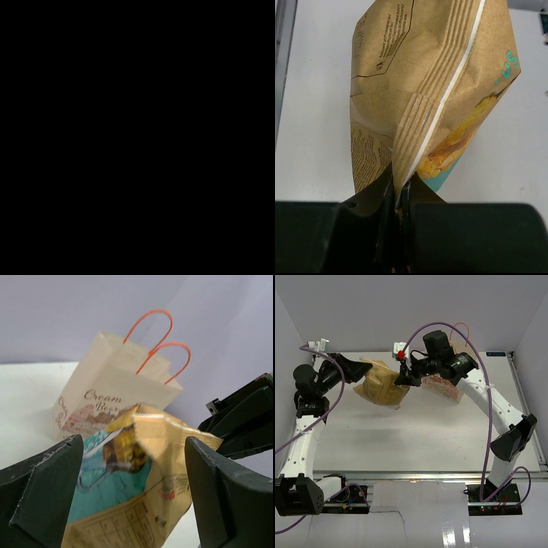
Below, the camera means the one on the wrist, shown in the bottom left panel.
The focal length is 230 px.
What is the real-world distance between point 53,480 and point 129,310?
79.3 centimetres

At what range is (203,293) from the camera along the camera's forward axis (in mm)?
817

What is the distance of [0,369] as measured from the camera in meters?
0.61

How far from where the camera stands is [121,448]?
0.550 ft

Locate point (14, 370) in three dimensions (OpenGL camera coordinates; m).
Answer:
(-0.338, 0.114, -0.641)

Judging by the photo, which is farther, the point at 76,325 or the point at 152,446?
the point at 76,325

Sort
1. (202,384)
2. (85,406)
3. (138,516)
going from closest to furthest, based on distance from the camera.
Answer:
(138,516) → (85,406) → (202,384)

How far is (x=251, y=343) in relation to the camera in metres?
0.77

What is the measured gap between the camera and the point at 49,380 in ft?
2.27

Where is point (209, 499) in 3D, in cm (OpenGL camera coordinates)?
(3.1, -3.7, -9.6)

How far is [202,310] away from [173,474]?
828 mm

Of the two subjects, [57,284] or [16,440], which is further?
[57,284]

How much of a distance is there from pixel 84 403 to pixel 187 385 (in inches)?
21.45

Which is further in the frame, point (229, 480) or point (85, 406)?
point (85, 406)

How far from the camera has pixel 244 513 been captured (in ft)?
0.20

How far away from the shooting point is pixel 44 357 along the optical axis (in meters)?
0.72

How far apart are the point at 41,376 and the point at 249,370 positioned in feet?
2.24

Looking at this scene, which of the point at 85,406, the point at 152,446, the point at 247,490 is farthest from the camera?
the point at 85,406

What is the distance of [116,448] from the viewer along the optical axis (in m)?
0.17

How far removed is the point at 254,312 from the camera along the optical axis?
74.3 cm

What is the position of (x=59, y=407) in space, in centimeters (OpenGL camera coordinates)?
(-19.5, 1.1, -58.1)

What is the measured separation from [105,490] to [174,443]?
0.212 feet

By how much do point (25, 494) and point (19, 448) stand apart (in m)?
0.48
